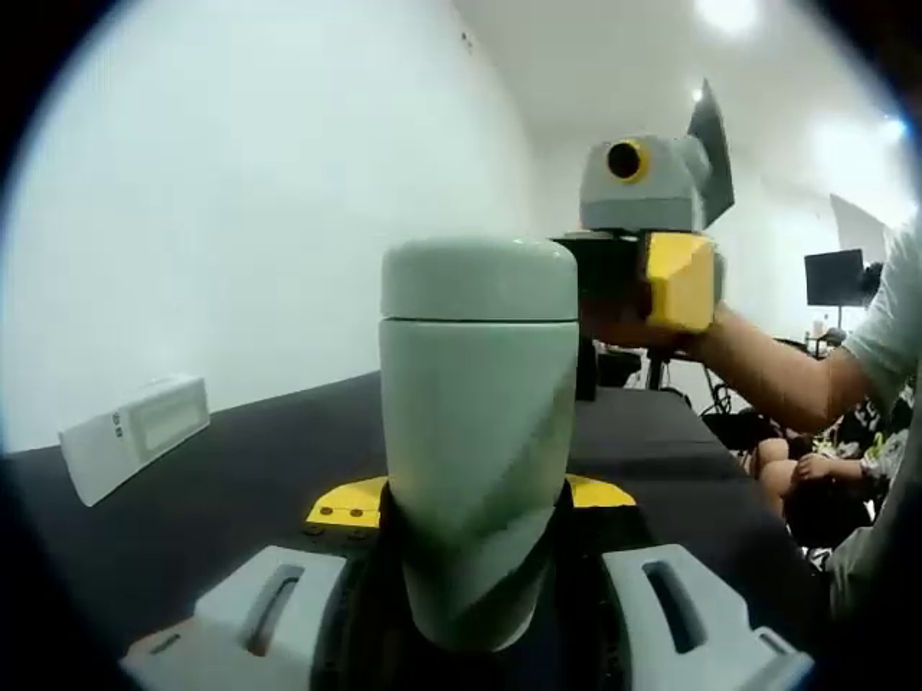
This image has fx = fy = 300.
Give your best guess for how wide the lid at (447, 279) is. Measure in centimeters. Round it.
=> Maybe 2 cm.
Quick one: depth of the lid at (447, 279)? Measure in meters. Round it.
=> Roughly 0.07 m.
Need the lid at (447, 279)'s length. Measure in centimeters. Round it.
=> About 5 cm, I think.
